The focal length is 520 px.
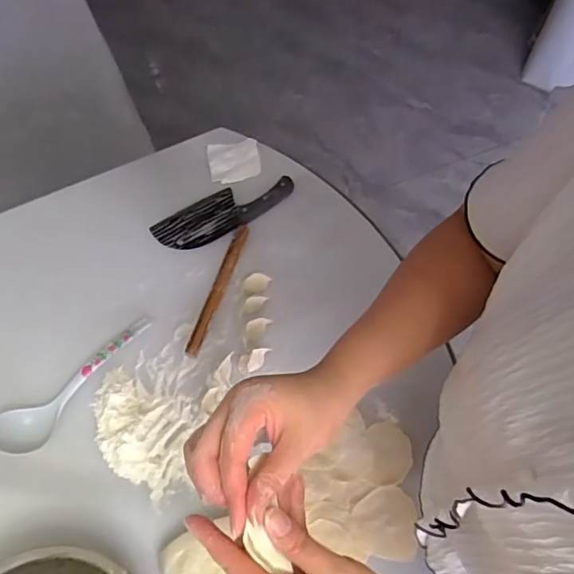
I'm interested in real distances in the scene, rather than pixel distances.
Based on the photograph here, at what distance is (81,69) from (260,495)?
1.388 m

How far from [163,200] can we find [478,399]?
2.440ft

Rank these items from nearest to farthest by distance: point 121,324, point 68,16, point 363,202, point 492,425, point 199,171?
point 492,425 < point 121,324 < point 199,171 < point 68,16 < point 363,202

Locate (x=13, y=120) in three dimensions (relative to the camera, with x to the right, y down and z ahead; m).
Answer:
(-0.743, -0.452, 1.426)

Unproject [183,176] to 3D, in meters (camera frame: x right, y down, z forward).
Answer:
(-0.191, -0.204, 0.969)

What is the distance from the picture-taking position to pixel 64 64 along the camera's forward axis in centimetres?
138.0

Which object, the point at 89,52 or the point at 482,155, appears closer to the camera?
the point at 89,52

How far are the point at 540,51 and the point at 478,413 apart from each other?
2238mm

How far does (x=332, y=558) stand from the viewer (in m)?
0.328

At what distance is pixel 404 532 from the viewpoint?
67.1 cm

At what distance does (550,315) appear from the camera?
295 millimetres

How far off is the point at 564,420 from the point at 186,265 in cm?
67.6

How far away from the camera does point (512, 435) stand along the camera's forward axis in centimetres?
31.2

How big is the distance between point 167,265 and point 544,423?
26.77 inches

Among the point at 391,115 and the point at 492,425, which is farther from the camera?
the point at 391,115

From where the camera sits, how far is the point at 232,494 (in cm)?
33.6

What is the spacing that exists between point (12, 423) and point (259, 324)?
0.372 metres

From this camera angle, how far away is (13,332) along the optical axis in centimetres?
86.2

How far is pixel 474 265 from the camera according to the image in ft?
1.453

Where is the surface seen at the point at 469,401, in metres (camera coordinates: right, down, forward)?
(0.128, 0.080, 0.368)

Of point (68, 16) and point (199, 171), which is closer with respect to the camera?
point (199, 171)

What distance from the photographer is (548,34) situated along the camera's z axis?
81.94 inches

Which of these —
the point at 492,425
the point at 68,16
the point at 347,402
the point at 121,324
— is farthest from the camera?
the point at 68,16
